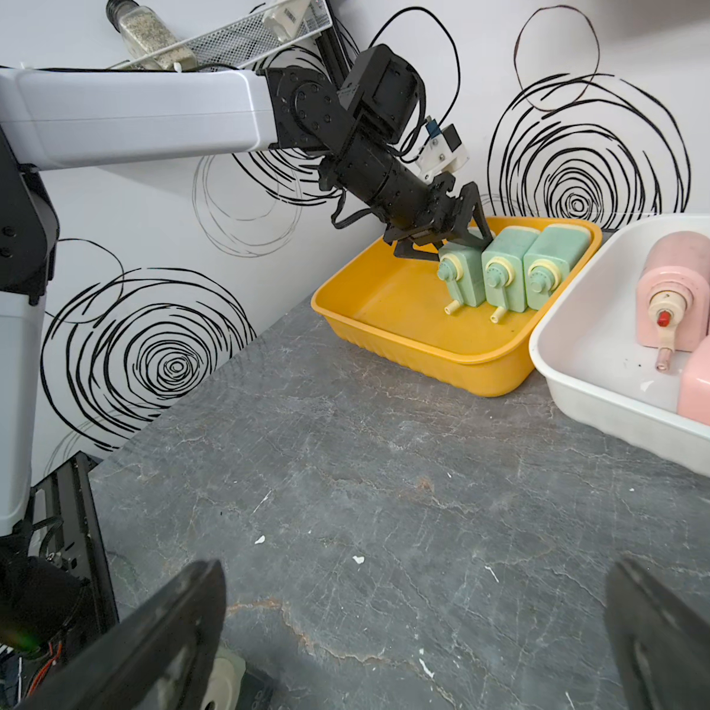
(1) How far do I need to slide sideways to line up with the pale green sharpener @ (561, 245)?
Solution: 158 millimetres to the right.
(2) In the approach direction, what's the distance between the fingertips and the pale green sharpener @ (561, 245)?
Solution: 375 millimetres.
